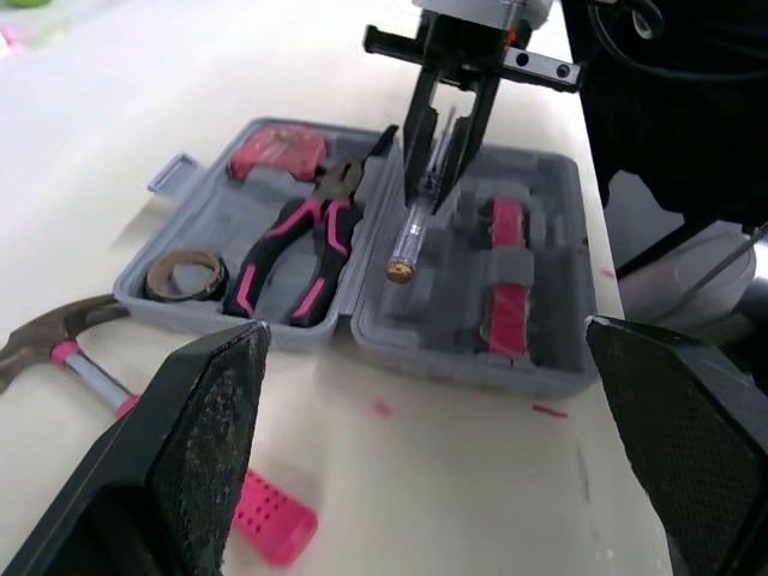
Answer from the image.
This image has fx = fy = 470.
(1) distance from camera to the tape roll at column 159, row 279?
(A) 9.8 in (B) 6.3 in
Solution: (A) 9.8 in
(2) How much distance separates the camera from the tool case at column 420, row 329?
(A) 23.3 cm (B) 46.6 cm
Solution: (A) 23.3 cm
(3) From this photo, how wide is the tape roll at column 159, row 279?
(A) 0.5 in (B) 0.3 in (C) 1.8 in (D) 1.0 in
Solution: (C) 1.8 in
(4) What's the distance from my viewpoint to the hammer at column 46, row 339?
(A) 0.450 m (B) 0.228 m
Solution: (B) 0.228 m
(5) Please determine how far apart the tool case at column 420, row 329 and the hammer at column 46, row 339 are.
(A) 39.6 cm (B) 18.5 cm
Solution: (B) 18.5 cm
